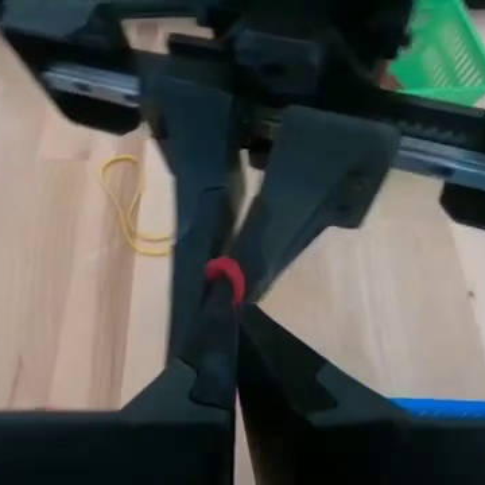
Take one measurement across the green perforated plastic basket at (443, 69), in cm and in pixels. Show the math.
Actual span ≈ 7.3 cm
Edges: (396, 78), (478, 35)
Apparent span = √((478 − 396)² + (78 − 35)²) = 93 px
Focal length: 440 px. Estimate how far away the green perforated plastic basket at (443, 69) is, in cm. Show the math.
Distance = focal length × actual span / apparent span = 440 × 7.3 / 93 = 34.5 cm
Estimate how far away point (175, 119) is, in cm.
12.6
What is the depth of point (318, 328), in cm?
29.1
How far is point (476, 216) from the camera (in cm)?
15.0
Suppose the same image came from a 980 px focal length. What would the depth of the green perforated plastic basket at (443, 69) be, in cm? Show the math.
Distance = focal length × actual span / apparent span = 980 × 7.3 / 93 = 76.9 cm
